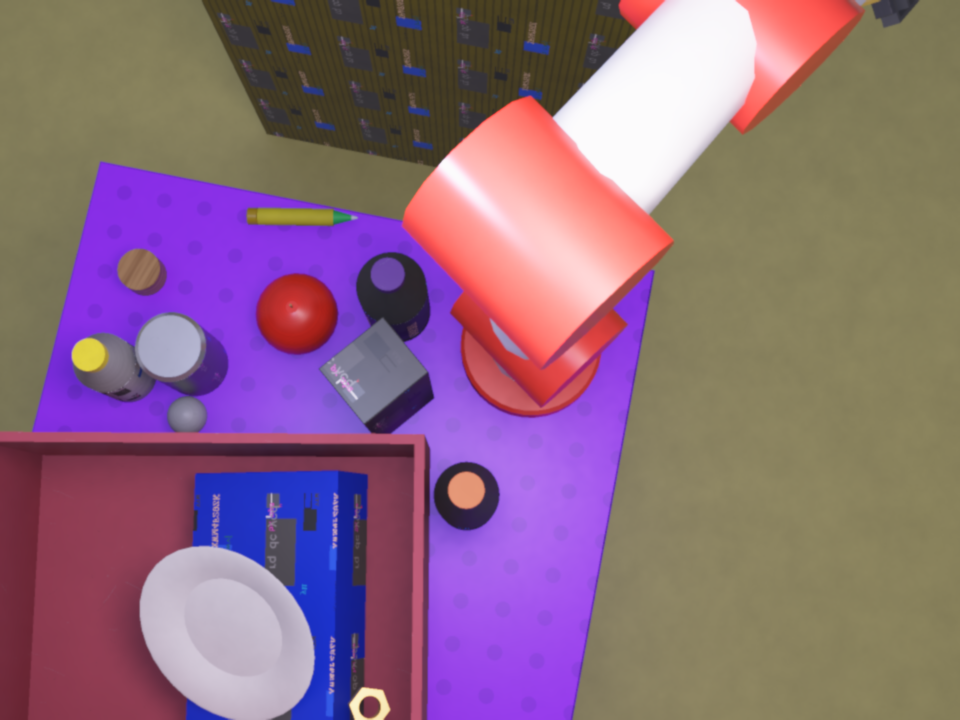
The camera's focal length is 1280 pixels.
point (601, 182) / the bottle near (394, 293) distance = 0.5 m.
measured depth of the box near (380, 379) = 1.1 m.
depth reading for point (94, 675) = 1.3 m.
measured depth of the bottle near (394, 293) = 1.2 m.
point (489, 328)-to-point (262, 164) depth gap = 1.0 m.
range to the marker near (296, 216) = 1.3 m.
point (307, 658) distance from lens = 1.1 m.
